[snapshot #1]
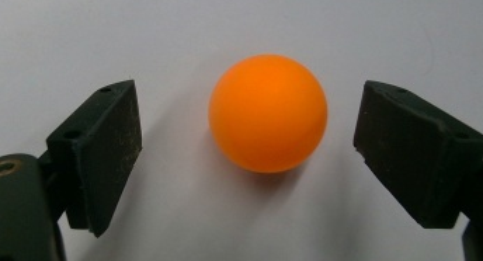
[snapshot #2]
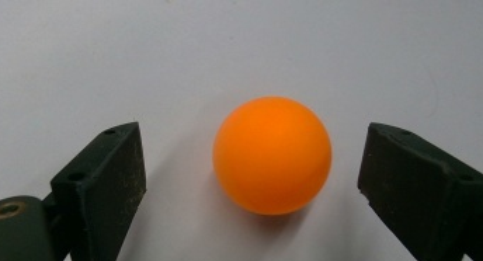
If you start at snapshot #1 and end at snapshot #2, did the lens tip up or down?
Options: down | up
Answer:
up
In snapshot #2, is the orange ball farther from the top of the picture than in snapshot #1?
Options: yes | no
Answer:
yes
